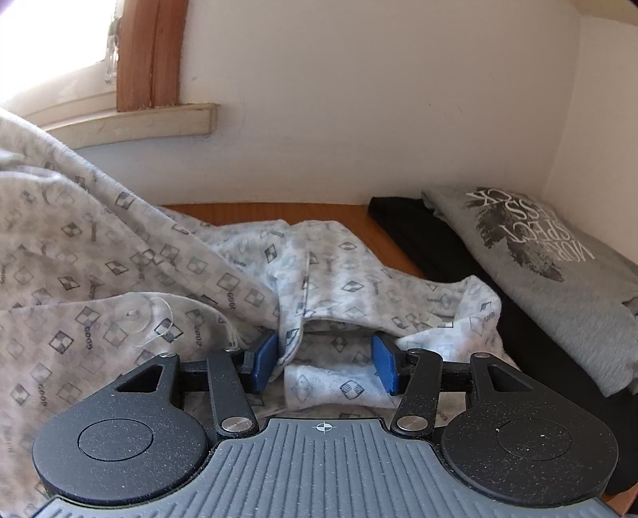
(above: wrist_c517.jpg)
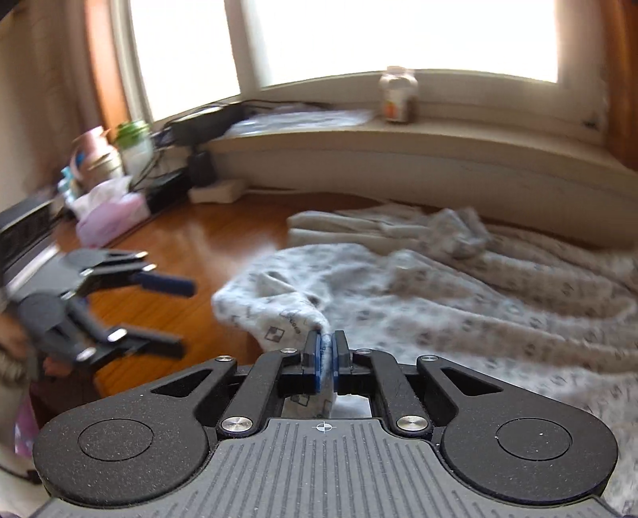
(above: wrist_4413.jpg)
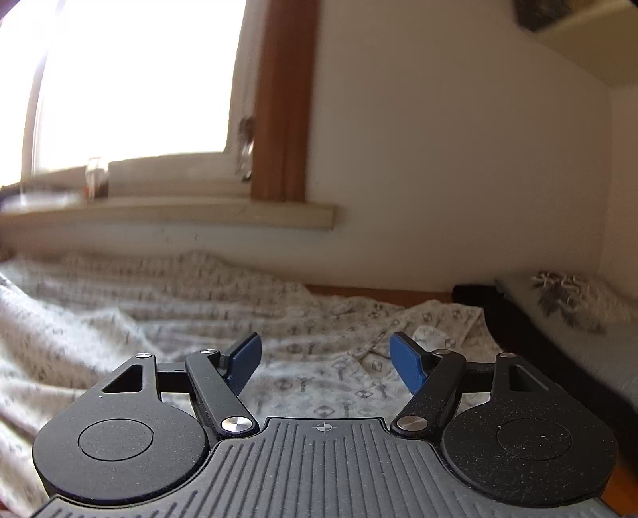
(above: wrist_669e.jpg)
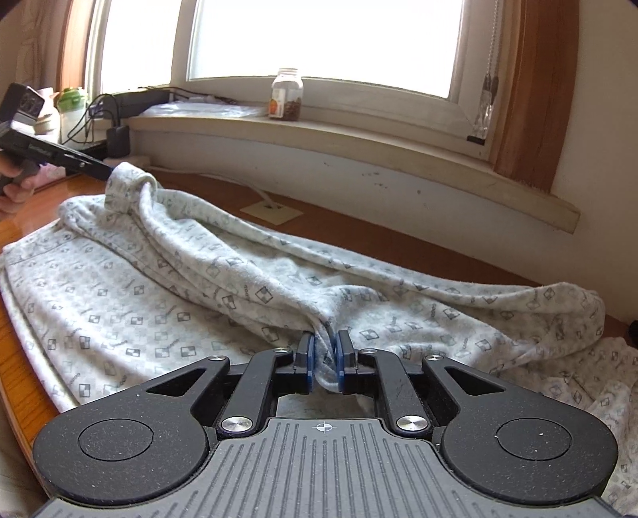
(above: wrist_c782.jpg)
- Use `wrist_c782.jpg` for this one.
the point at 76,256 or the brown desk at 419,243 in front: The point at 76,256
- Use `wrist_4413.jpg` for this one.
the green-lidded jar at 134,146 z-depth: 558 mm
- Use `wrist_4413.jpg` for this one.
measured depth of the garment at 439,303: 234 mm
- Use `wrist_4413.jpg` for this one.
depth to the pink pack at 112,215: 460 mm
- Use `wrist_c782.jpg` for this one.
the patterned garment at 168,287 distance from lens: 198 mm
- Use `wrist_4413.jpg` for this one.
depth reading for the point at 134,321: 284 mm
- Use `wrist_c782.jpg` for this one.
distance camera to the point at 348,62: 427 mm
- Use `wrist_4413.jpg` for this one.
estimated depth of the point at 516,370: 171 mm
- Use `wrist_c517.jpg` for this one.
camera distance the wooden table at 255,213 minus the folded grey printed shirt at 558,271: 82 mm
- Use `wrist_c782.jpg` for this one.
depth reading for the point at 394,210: 377 mm
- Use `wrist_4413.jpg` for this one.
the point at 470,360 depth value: 188 mm
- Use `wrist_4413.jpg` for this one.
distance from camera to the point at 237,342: 240 mm
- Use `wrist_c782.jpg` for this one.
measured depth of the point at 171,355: 151 mm
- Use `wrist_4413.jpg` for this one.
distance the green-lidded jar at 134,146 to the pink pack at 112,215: 219 mm
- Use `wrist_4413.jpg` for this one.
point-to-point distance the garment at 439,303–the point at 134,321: 322 mm
